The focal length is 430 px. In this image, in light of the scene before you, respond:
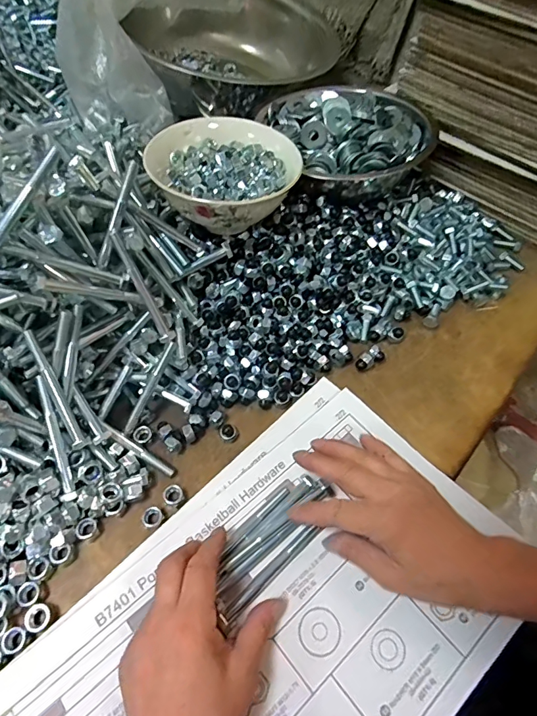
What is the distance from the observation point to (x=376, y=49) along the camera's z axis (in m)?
0.760

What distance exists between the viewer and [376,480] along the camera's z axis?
1.083 feet

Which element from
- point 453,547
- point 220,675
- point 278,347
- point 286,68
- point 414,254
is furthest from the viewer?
point 286,68

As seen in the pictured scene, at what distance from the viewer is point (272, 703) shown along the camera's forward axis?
0.302m

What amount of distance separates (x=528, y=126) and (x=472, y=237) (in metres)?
0.127

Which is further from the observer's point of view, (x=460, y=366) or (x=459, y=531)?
(x=460, y=366)

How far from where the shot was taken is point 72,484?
36.1cm

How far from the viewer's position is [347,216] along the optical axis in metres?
0.471

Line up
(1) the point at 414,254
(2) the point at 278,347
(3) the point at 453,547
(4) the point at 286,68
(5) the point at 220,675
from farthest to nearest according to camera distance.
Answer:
(4) the point at 286,68 → (1) the point at 414,254 → (2) the point at 278,347 → (3) the point at 453,547 → (5) the point at 220,675

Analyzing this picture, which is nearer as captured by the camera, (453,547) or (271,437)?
(453,547)

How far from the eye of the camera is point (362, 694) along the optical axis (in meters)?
0.305

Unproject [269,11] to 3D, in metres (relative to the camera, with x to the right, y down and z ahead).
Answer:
(0.002, -0.587, 0.735)

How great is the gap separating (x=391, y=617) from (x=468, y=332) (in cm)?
31.1

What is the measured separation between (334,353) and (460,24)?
14.93 inches

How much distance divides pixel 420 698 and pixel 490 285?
413mm

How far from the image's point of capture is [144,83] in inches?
22.31

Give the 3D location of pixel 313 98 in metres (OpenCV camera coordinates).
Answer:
(0.055, -0.316, 0.528)

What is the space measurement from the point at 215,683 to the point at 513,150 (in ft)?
1.939

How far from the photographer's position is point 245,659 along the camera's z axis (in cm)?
28.1

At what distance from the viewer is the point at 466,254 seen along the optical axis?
517 mm

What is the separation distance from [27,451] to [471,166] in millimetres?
589

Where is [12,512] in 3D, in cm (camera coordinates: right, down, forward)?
(-20.1, 12.2, 34.1)
